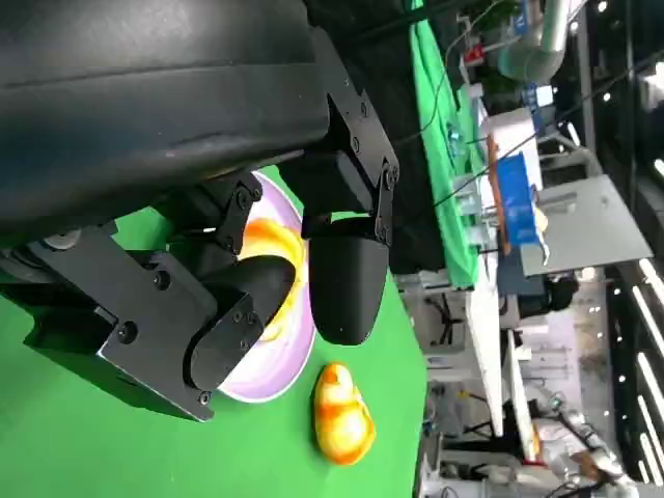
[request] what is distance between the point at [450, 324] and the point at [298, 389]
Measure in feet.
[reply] 10.3 feet
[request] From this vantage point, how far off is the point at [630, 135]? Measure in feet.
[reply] 12.5 feet
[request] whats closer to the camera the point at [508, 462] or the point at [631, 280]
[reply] the point at [508, 462]
